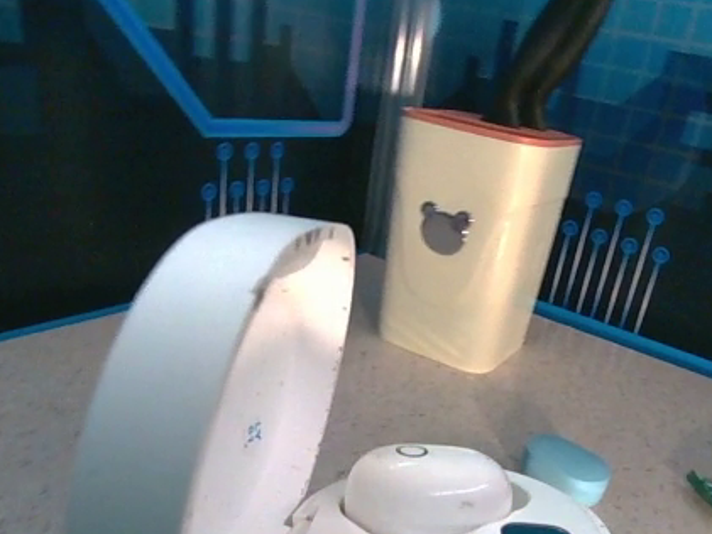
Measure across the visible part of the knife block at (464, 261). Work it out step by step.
True span: about 20.5 cm
Endpoints: (444, 363), (492, 123)
Apparent span = sqrt((492 - 444)^2 + (363 - 123)^2) = 245 px
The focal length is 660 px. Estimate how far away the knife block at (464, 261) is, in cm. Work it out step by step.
Distance from the camera = focal length * true span / apparent span = 660 * 20.5 / 245 = 55.2 cm
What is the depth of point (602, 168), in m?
0.742
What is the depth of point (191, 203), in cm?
64.3
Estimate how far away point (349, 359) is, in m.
0.562
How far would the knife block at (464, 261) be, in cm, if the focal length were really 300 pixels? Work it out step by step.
Distance from the camera = focal length * true span / apparent span = 300 * 20.5 / 245 = 25.1 cm
